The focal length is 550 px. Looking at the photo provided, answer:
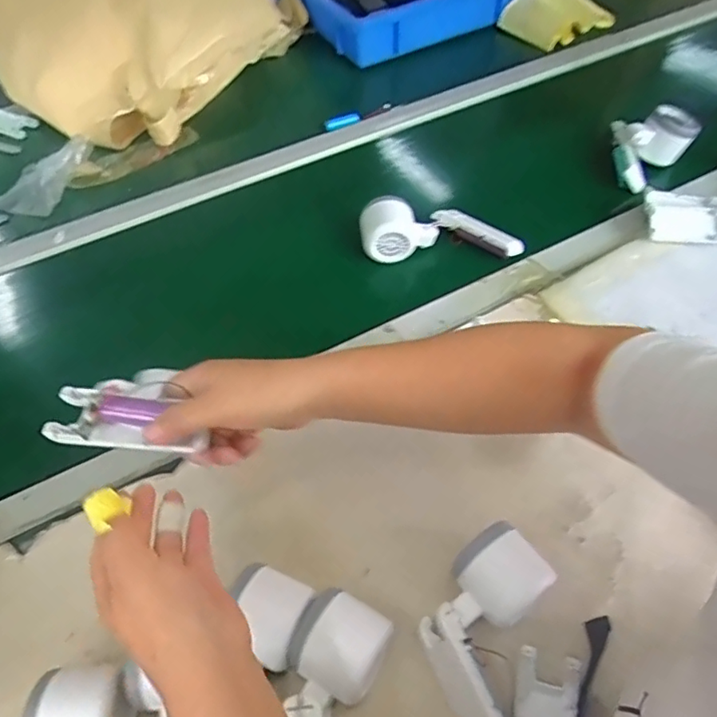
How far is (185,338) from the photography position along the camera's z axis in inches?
27.28

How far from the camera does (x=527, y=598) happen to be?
383mm

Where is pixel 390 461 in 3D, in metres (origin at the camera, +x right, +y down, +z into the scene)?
(0.029, 0.095, 0.505)

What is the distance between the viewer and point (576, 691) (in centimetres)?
37.6

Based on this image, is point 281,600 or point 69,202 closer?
point 281,600

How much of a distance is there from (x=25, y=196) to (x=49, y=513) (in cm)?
44.6

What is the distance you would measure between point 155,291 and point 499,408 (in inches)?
18.51

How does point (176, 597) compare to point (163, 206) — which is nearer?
point (176, 597)

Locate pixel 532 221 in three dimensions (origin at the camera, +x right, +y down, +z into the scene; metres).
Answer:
(0.338, -0.265, 1.066)

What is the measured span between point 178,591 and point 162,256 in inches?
18.63

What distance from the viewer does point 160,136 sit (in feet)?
2.520

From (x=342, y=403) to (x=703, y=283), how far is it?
432 mm

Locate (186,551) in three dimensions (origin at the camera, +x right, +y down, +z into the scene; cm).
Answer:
(-11.2, 12.5, 35.7)

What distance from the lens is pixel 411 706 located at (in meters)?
0.381

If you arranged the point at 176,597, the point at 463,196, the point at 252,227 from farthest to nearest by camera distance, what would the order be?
1. the point at 463,196
2. the point at 252,227
3. the point at 176,597

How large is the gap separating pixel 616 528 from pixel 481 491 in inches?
4.30

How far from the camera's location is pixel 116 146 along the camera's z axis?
0.779m

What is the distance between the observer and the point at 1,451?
3.217 feet

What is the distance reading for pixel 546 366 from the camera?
1.182 feet

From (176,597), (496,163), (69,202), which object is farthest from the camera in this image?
(496,163)

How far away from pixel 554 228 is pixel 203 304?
704 mm

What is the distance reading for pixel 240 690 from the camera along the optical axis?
0.264m

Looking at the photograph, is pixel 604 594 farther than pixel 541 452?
No
